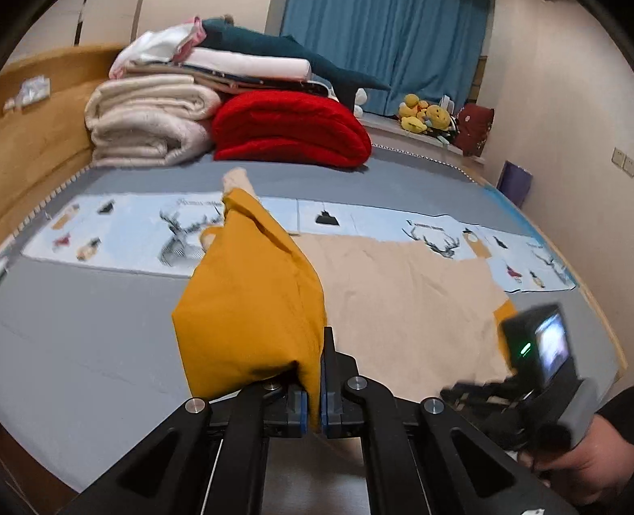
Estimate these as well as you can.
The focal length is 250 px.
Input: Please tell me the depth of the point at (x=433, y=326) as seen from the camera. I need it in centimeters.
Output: The z-distance from the camera to the point at (x=433, y=326) is 30.2 centimetres.
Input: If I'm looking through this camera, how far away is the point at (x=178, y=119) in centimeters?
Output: The camera is separated from the point at (x=178, y=119) by 66.2 centimetres.
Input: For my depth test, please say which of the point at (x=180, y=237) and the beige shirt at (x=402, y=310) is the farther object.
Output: For the point at (x=180, y=237) versus the beige shirt at (x=402, y=310), the deeper object is the point at (x=180, y=237).
